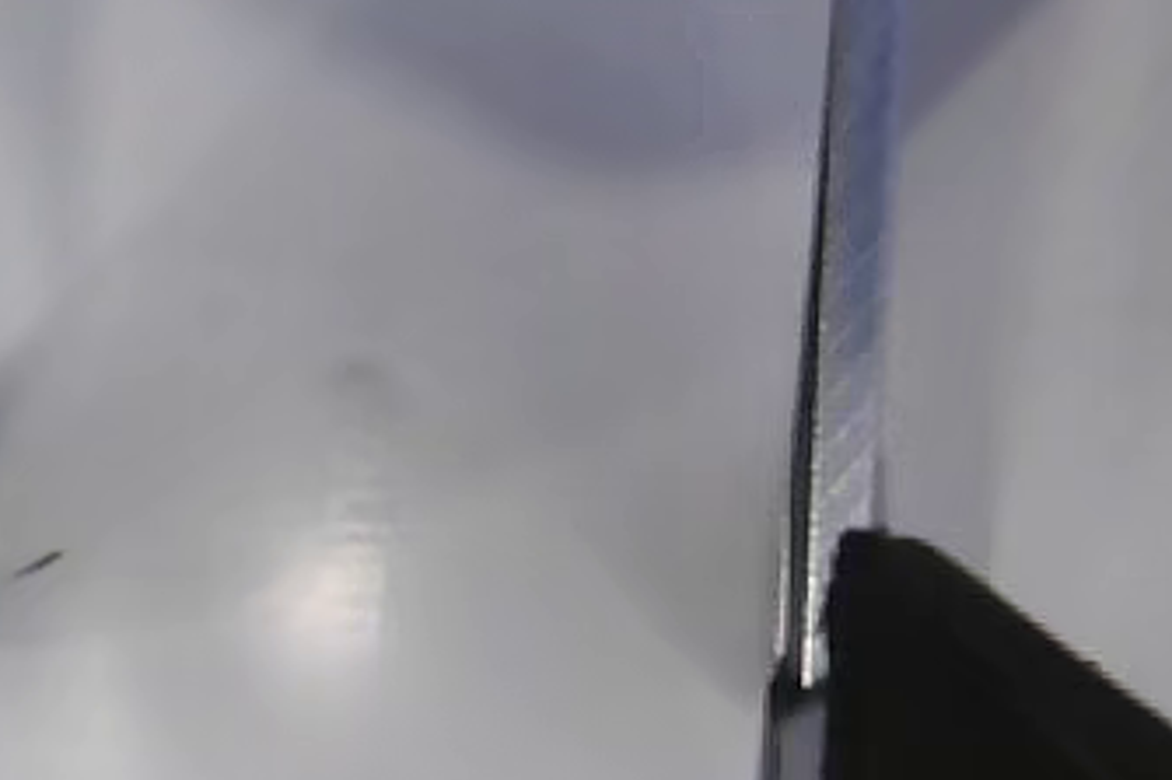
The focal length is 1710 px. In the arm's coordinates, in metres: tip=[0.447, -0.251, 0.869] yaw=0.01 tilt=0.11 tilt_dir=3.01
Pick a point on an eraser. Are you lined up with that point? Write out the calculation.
Eraser: pixel (383, 320)
Spot straight below the gripper: (348, 579)
Error right in the image ~ 0.002 m
Error up in the image ~ 0.021 m
Image right, in the arm's axes = (cos(yaw), sin(yaw)) = (cos(0.01), sin(0.01)) = (1.000, 0.010)
Image up, in the arm's axes = (-sin(yaw), cos(yaw)) = (-0.010, 1.000)
Move = error right * image right + error up * image up = 0.002 * (1.000, 0.010) + 0.021 * (-0.010, 1.000) = (0.002, 0.021) m
Target = tip + move = (0.447, -0.251) + (0.002, 0.021) = (0.449, -0.230) m
Length of the move = sqrt(0.002**2 + 0.021**2) = 0.021 m
Lined up (within 0.02 m)? 0.021 >= 0.02, so no
